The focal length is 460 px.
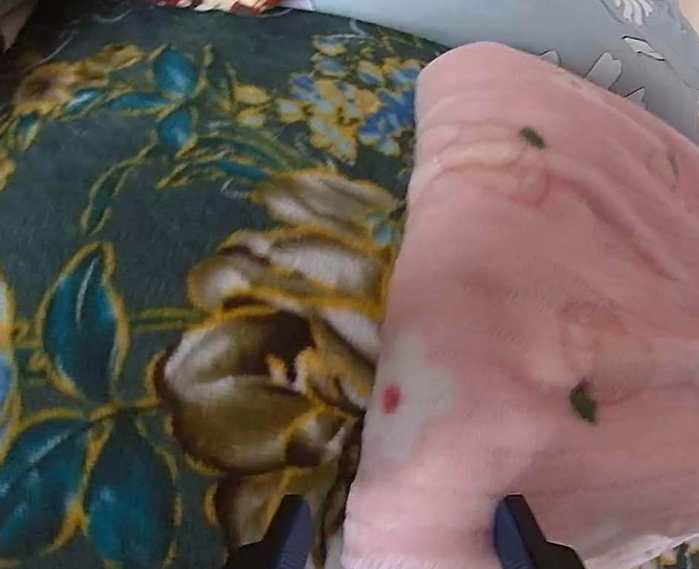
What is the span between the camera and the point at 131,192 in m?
0.172

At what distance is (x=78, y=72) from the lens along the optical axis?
188mm

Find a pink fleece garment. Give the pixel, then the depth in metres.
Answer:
[576,307], 0.126 metres

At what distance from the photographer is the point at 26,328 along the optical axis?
0.140 metres

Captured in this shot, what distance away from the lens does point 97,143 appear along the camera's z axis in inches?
6.94

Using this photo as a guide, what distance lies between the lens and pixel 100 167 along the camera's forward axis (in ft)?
0.566

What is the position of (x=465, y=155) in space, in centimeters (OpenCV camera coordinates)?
(4.0, -4.7, 15.3)

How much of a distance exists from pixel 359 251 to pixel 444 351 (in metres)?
0.085

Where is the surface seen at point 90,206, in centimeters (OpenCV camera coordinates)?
(-10.7, -3.7, 16.5)

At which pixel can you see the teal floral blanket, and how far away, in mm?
[58, 345], 141 mm

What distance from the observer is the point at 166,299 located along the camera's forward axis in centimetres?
16.0

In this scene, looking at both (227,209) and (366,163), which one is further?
(366,163)

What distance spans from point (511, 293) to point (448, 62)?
149 millimetres

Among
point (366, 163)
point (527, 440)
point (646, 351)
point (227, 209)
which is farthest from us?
point (366, 163)

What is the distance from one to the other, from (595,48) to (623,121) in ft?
0.465

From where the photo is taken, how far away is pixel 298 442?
15.4 centimetres

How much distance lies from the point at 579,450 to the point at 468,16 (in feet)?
0.876

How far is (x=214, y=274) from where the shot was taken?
17.0 cm
